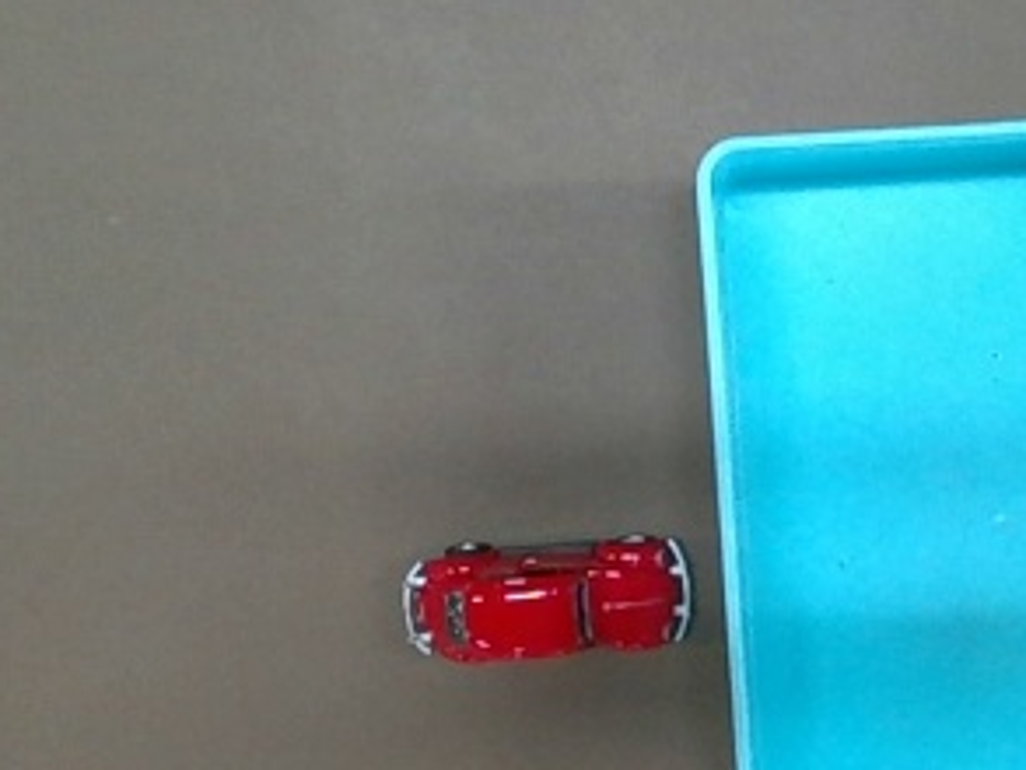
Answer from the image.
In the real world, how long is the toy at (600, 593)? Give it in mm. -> That's around 118 mm.
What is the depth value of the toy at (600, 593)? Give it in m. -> 0.540 m from the camera.
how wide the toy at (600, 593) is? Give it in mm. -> Approximately 45 mm.
